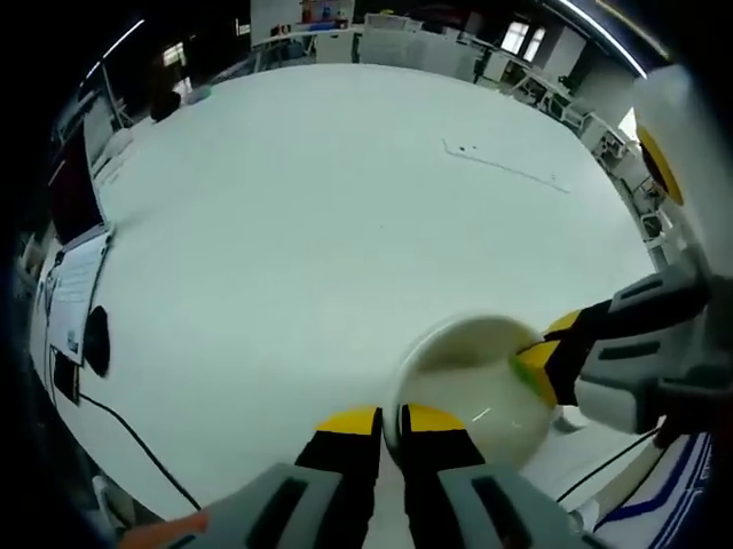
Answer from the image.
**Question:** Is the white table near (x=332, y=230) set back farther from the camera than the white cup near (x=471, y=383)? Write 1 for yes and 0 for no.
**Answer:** 1

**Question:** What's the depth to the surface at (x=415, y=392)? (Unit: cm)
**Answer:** It's about 12.0cm away.

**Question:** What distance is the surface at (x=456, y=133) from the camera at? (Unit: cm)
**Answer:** Depth: 37.9cm.

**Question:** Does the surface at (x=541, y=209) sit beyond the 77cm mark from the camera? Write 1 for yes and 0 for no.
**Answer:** 0

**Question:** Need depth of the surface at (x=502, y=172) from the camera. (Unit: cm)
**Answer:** 35.1cm, roughly.

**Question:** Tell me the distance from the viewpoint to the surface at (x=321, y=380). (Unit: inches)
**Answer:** Roughly 7.9in from the viewpoint.

